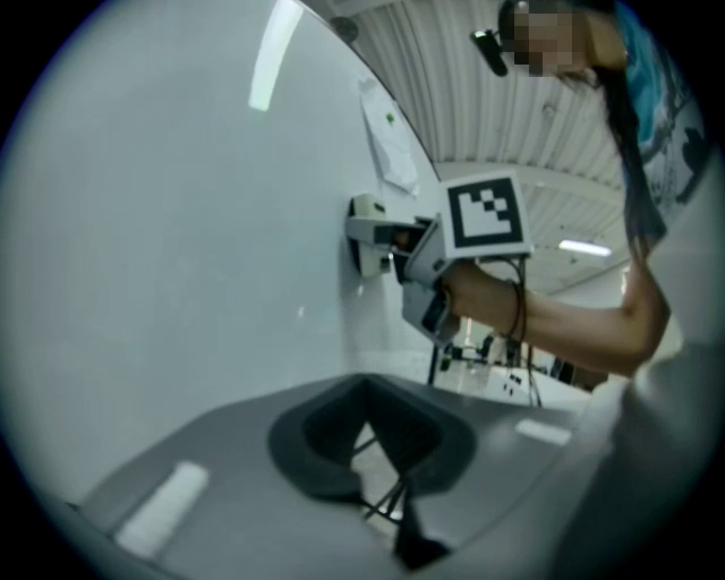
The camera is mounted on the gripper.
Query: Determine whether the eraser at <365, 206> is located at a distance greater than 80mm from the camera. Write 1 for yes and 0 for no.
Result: 1
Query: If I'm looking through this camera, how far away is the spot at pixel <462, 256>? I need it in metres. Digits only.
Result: 0.114
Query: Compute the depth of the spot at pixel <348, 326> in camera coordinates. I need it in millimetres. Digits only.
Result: 233
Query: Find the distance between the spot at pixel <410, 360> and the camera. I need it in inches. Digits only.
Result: 16.4
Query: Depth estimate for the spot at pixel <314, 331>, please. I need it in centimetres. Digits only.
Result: 19.0
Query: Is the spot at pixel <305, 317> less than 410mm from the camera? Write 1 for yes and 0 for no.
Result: 1
